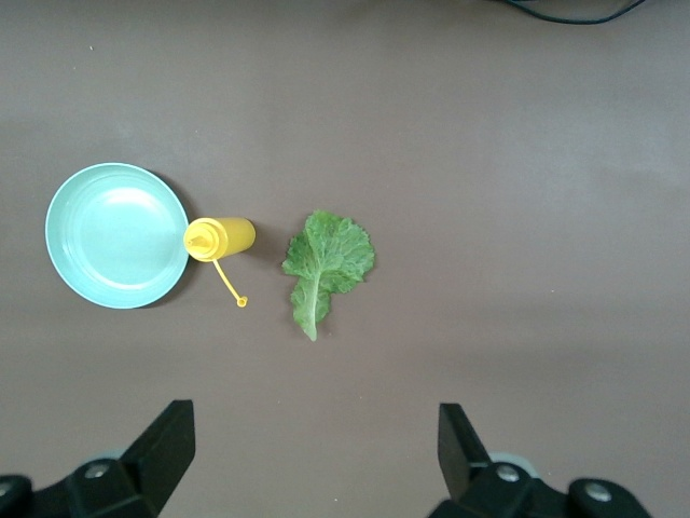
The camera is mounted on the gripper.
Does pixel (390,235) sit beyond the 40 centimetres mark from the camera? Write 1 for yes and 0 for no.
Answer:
1
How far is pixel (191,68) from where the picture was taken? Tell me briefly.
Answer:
Pixel (191,68) sits 55.8 centimetres from the camera.
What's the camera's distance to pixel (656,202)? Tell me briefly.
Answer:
In camera coordinates, pixel (656,202) has a depth of 57.0 centimetres.
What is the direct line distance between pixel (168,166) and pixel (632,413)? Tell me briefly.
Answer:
Taking depth into account, pixel (168,166) and pixel (632,413) are 75.7 centimetres apart.
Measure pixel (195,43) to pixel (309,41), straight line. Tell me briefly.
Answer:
Pixel (309,41) lies at a distance from pixel (195,43) of about 15.3 centimetres.
